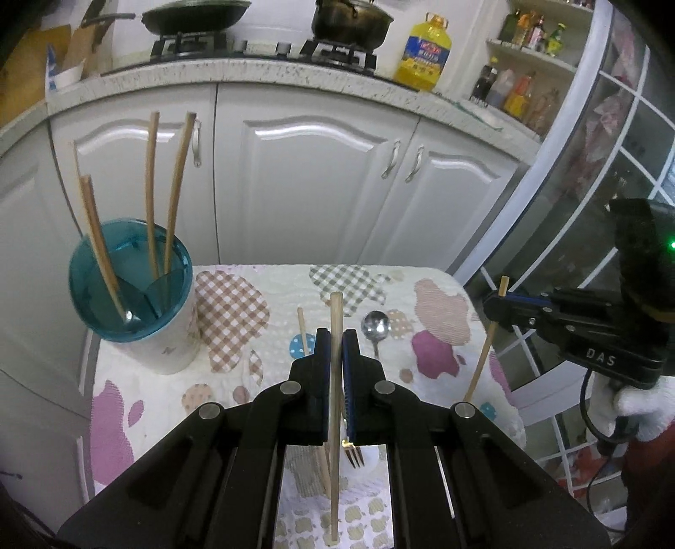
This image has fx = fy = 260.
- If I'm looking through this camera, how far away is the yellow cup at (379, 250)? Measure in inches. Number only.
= not visible
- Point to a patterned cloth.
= (438, 303)
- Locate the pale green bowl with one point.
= can't see any pale green bowl
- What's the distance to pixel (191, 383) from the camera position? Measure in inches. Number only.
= 9.5
